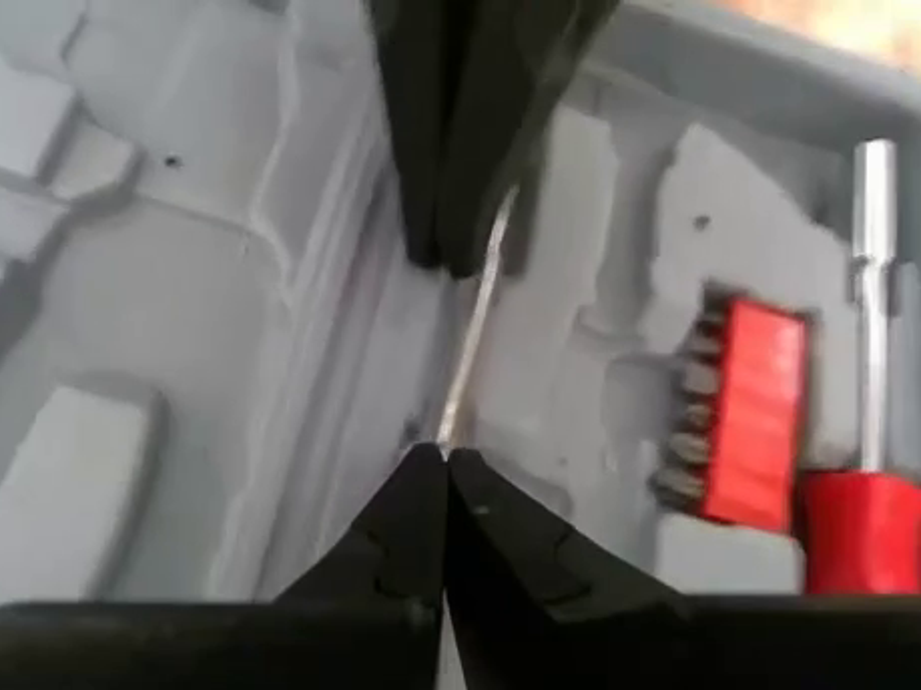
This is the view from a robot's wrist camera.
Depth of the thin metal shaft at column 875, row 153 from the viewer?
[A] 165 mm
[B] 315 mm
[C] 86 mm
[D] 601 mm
A

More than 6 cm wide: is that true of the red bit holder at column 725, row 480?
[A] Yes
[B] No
B

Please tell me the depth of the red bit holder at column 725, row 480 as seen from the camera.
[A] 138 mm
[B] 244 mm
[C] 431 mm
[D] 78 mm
A

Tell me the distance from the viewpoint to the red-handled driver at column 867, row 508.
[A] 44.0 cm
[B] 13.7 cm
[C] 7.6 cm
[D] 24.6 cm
B

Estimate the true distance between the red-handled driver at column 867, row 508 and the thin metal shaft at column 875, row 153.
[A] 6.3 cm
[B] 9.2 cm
B

